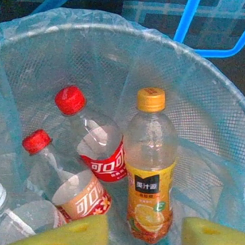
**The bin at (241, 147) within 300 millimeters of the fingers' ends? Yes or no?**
yes

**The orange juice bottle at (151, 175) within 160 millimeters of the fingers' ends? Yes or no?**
no

